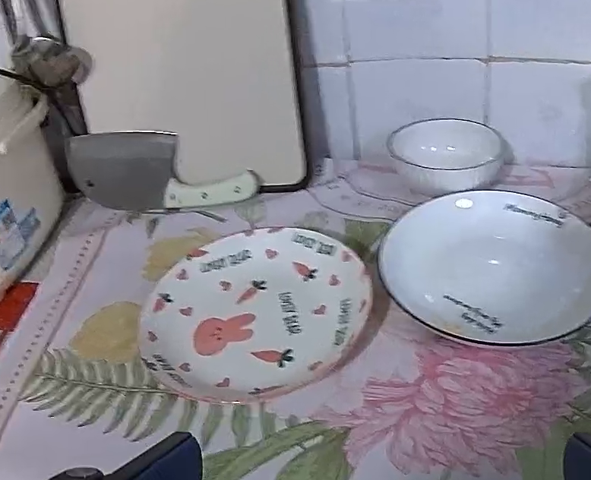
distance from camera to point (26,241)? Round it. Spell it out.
Sixty-one centimetres
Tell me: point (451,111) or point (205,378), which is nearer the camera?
Point (205,378)
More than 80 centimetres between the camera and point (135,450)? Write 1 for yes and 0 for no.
0
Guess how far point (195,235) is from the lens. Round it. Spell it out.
Sixty-two centimetres
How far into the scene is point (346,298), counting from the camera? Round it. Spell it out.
Forty-eight centimetres
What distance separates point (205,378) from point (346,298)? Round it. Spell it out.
Fourteen centimetres
